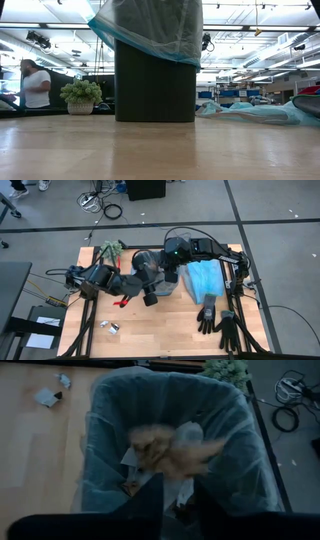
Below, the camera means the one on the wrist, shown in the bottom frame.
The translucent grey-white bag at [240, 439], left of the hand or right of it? right
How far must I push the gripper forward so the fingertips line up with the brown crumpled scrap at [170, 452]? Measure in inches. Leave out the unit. 4.2
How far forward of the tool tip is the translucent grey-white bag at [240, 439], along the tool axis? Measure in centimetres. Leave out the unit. 8.5
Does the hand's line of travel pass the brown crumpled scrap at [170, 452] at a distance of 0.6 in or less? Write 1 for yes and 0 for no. 0
